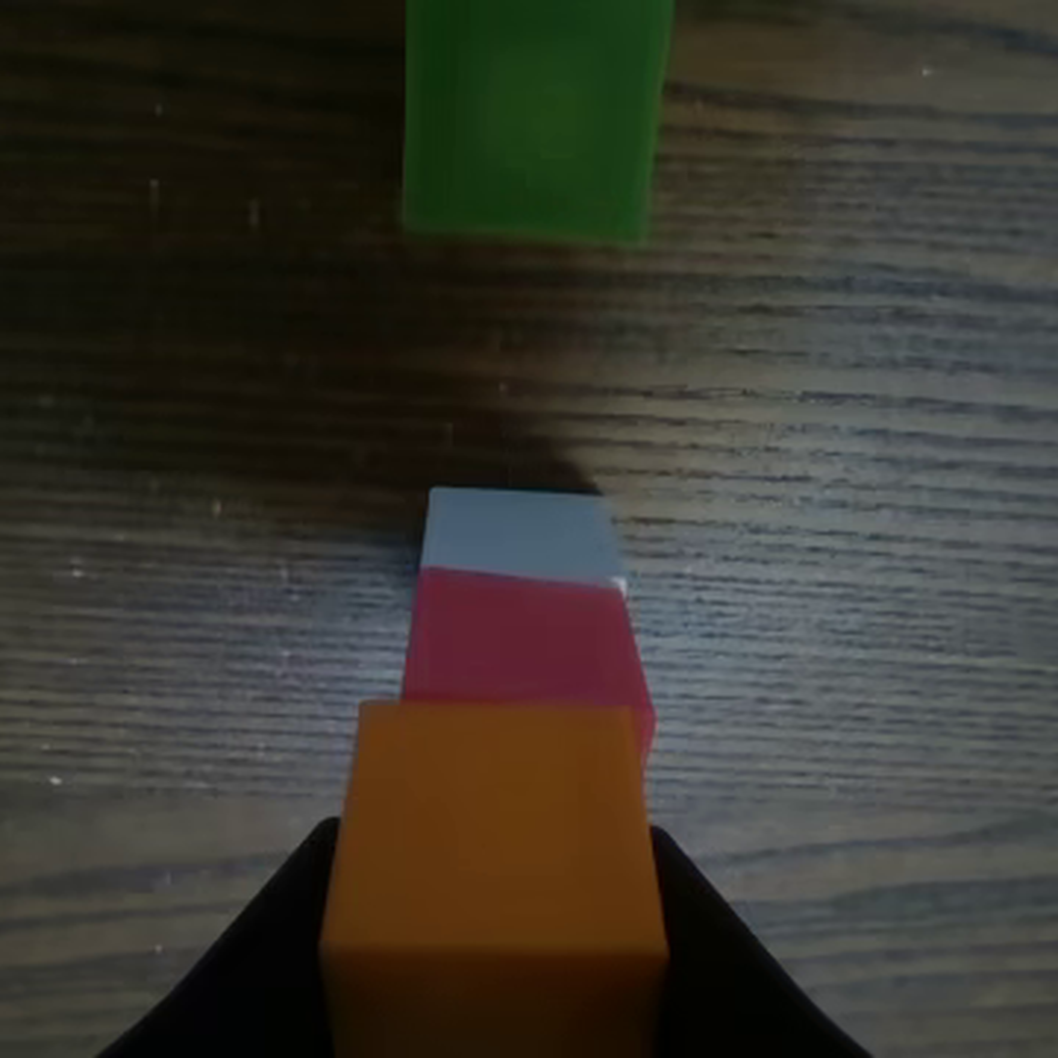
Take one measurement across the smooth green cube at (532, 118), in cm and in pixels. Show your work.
Real size ≈ 2.5 cm
Endpoints: (406, 116), (659, 122)
Size in pixels = √((659 − 406)² + (122 − 116)²) = 253 px
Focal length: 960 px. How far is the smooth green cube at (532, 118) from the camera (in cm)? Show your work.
Depth = focal length × real size ÷ size in pixels = 960 × 2.5 ÷ 253 = 9.5 cm
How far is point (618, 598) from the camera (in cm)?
11.7
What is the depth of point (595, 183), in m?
0.10
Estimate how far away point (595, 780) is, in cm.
8.5
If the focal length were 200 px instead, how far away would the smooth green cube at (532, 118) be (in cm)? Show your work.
Depth = focal length × real size ÷ size in pixels = 200 × 2.5 ÷ 253 = 2.0 cm
